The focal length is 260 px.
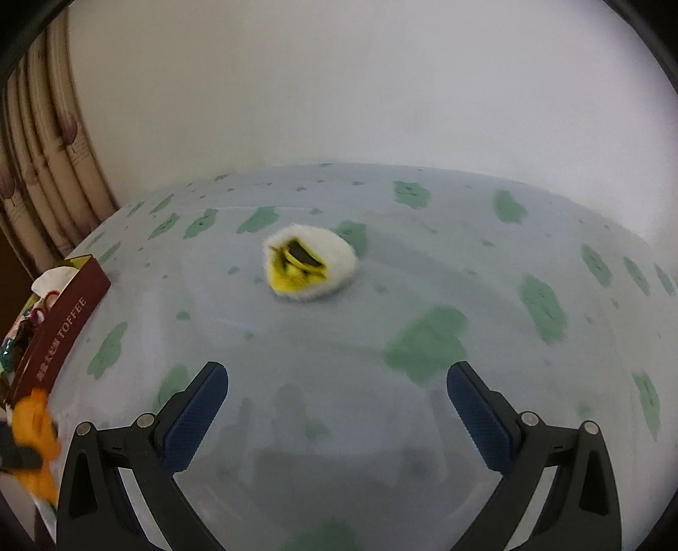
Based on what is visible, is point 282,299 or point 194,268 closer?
point 282,299

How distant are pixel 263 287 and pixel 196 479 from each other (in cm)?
15.6

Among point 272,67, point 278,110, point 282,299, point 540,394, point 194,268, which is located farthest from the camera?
point 278,110

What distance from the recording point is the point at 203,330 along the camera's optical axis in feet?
0.605

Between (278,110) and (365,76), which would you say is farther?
(278,110)

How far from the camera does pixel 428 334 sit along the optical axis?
0.160m

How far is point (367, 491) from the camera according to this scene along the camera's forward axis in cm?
9.9

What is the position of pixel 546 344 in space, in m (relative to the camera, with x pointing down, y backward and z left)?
(0.040, -0.137, -0.147)

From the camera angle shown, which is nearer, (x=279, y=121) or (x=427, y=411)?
(x=427, y=411)

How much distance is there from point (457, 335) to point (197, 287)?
0.733 feet

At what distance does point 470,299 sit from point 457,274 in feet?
0.090

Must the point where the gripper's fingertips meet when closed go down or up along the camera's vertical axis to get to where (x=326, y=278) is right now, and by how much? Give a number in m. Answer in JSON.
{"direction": "up", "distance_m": 0.043}

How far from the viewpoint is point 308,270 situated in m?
0.176

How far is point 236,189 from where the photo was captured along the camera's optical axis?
37.8 cm

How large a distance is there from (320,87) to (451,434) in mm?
412

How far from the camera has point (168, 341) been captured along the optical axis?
178 mm

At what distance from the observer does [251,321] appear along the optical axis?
18.6 centimetres

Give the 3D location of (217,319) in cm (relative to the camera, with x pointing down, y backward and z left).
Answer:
(2.5, -19.0, 9.5)

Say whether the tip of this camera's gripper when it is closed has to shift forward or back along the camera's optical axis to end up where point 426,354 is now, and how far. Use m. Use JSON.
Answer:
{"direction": "forward", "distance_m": 0.021}

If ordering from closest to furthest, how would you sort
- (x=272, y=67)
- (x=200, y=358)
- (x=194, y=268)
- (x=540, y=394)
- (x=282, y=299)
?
1. (x=540, y=394)
2. (x=200, y=358)
3. (x=282, y=299)
4. (x=194, y=268)
5. (x=272, y=67)

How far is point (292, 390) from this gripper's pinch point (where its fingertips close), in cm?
4.0

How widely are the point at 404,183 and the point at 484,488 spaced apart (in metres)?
0.329

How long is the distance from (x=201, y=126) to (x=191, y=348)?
1.439ft

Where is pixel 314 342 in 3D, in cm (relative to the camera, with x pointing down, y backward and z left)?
(3.6, -16.8, 1.5)

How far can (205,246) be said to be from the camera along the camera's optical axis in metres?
0.272

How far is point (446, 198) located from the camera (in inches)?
11.01

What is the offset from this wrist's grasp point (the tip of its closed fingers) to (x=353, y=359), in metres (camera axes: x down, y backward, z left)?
(0.007, -0.026, -0.009)
